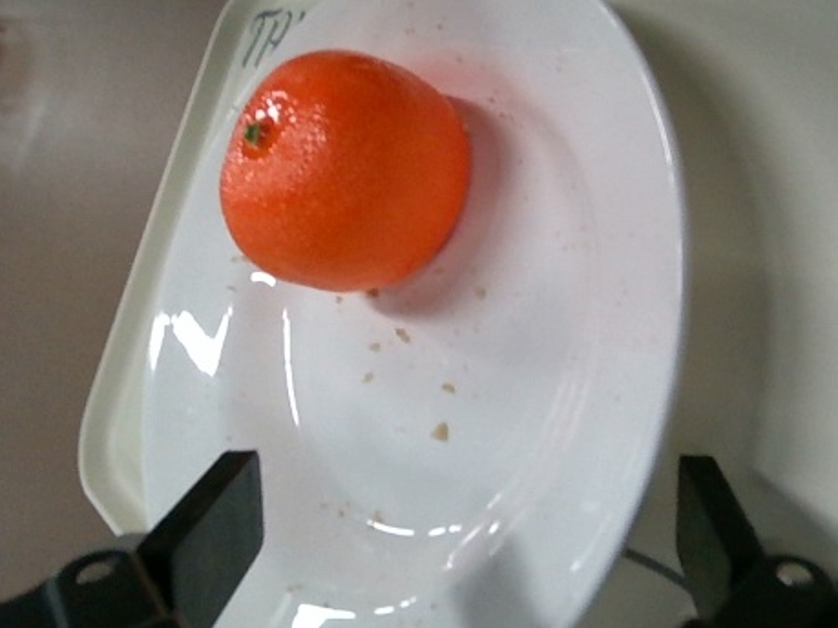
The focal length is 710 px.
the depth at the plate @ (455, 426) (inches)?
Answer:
That's 8.1 inches.
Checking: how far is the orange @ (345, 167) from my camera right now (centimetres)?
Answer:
18.5 centimetres or so.
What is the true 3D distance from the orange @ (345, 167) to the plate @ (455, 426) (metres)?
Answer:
Just about 0.082 metres.
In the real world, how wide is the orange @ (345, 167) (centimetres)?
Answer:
Somewhere near 7.0 centimetres.
